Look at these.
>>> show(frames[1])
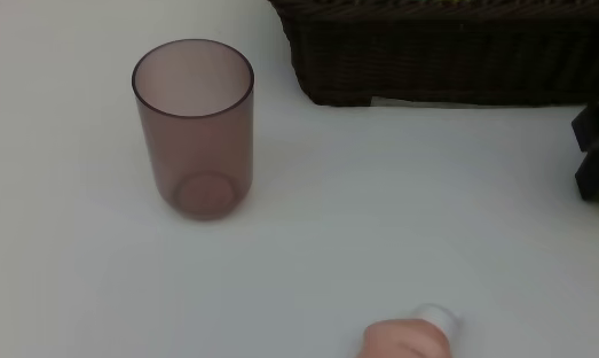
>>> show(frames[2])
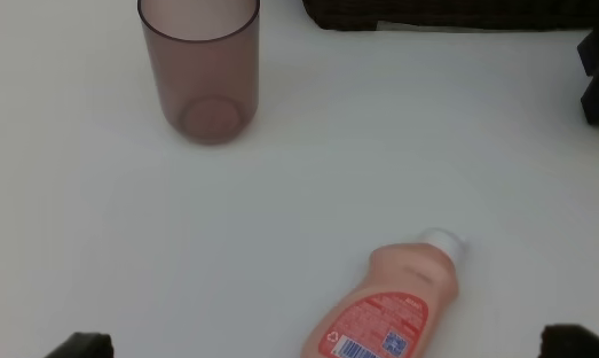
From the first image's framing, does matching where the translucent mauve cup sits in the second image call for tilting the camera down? yes
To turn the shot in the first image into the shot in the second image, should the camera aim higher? no
